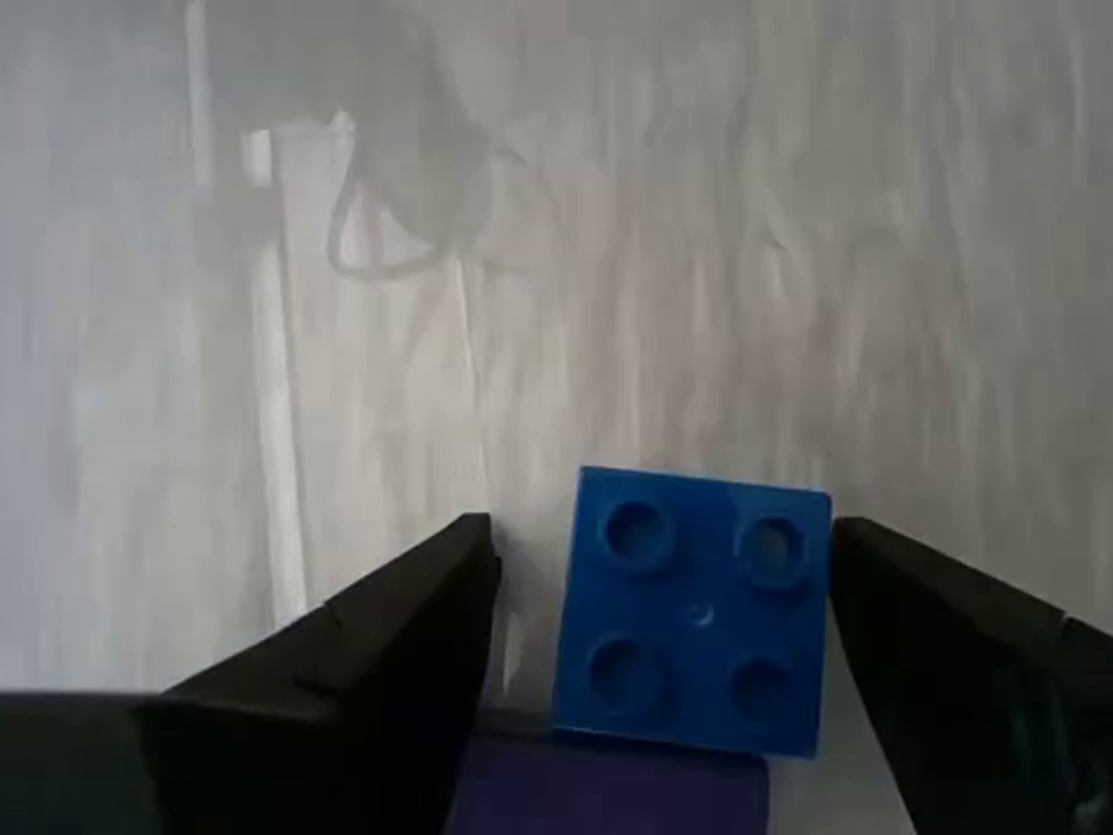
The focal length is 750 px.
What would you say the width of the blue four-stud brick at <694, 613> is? 3.1 centimetres.
